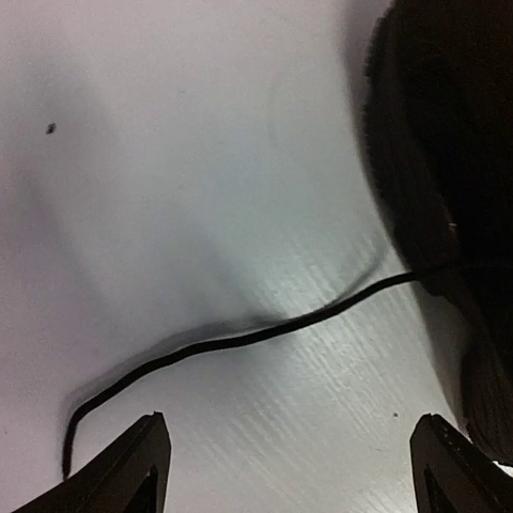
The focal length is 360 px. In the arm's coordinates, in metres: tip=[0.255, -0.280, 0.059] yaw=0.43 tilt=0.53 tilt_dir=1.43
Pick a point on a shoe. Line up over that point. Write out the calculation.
Shoe: pixel (495, 170)
Spot straight below the gripper: (255, 369)
Error right in the image: about 0.066 m
Error up in the image: about 0.077 m
Image right, in the arm's axes = (cos(yaw), sin(yaw)) = (cos(0.43), sin(0.43)) = (0.909, 0.417)
Image up, in the arm's axes = (-sin(yaw), cos(yaw)) = (-0.417, 0.909)
Move = error right * image right + error up * image up = 0.066 * (0.909, 0.417) + 0.077 * (-0.417, 0.909) = (0.028, 0.098) m
New position = tip + move = (0.255, -0.280) + (0.028, 0.098) = (0.283, -0.182) m
Distance to move = sqrt(0.028^2 + 0.098^2) = 0.102 m
Lined up to begin with (within 0.02 m)? 0.102 >= 0.02, so no
